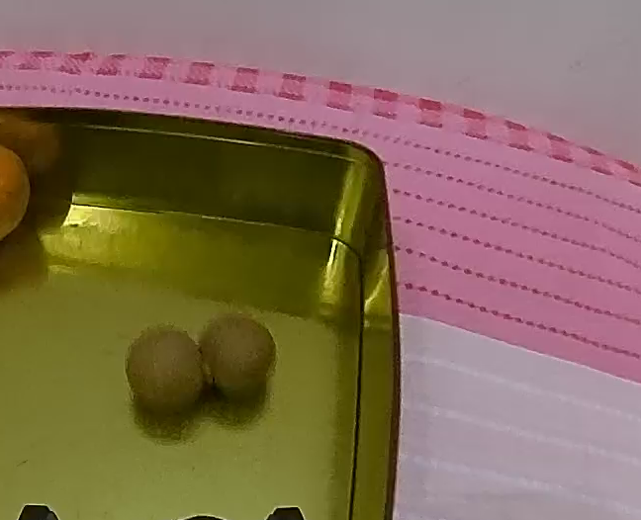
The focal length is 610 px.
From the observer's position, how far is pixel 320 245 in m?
0.245

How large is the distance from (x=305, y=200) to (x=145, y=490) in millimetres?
123

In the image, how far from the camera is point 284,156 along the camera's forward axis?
0.730 ft

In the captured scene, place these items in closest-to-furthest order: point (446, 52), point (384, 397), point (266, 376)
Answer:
point (384, 397) < point (266, 376) < point (446, 52)

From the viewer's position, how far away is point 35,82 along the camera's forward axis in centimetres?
30.9

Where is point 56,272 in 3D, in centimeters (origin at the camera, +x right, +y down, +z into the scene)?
(-10.0, 0.3, 21.8)

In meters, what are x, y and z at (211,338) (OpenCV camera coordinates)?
(-0.033, 0.024, 0.184)

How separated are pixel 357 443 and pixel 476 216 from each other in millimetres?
135

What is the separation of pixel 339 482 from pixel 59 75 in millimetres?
268

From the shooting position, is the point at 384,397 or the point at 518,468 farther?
the point at 518,468

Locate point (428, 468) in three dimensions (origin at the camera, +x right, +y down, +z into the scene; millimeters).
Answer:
(37, 65, 188)

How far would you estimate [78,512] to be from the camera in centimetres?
15.6

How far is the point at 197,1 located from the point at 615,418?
287 millimetres

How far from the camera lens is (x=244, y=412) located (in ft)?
0.624

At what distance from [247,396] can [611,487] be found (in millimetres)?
138

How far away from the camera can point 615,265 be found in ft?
0.912

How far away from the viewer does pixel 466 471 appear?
0.189 metres

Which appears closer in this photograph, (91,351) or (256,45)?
(91,351)

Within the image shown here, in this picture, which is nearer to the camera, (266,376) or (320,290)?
(266,376)

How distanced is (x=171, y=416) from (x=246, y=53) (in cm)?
22.5

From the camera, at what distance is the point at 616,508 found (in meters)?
0.189

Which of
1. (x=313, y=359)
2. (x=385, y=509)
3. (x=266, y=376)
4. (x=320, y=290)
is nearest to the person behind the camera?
(x=385, y=509)

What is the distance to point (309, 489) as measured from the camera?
17.5cm
